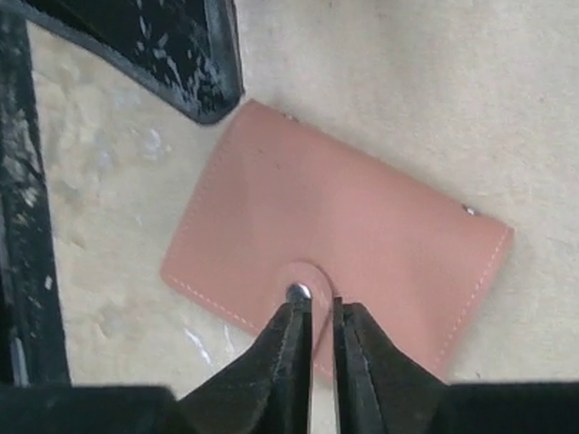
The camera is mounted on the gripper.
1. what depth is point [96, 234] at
26.7 cm
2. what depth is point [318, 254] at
23.7 cm
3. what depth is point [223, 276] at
24.5 cm
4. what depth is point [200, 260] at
24.6 cm
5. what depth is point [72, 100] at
26.8 cm
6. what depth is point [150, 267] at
26.0 cm
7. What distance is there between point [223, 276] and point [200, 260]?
1.1 cm
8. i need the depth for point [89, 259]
26.9 cm
